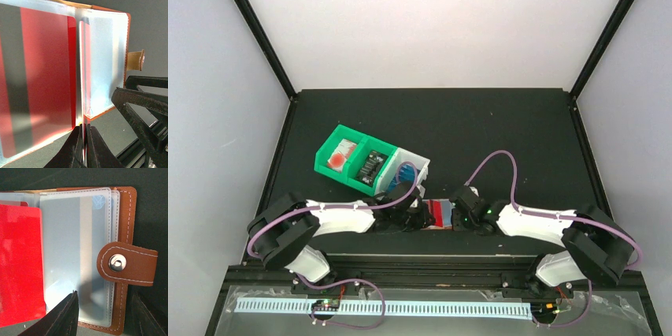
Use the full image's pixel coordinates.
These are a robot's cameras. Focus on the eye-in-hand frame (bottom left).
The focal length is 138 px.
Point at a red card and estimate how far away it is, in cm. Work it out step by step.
Position in the image: (15, 269)
Edge pixels: (18, 201), (18, 323)
Apparent size = 323 - 201 = 122 px
True size: about 9.0 cm
Distance from the camera = focal length * true size / apparent size = 138 * 9.0 / 122 = 10.2 cm
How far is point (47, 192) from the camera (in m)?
0.10
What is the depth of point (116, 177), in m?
0.09
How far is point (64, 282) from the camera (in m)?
0.10
